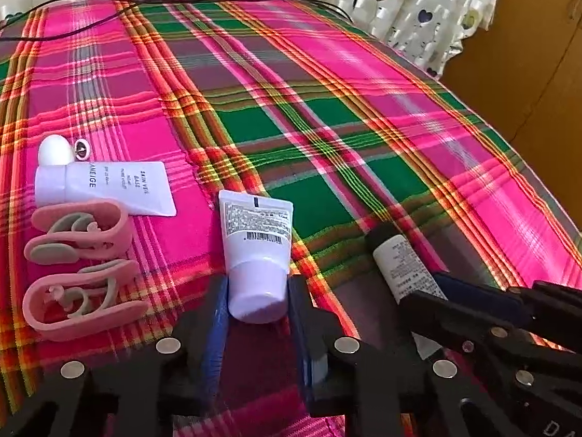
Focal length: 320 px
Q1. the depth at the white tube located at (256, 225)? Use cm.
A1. approx. 13.9 centimetres

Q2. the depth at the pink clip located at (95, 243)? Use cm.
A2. approx. 12.1 centimetres

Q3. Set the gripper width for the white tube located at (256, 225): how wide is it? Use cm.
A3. approx. 2.6 centimetres

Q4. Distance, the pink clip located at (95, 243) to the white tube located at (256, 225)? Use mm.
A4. approx. 70 millimetres

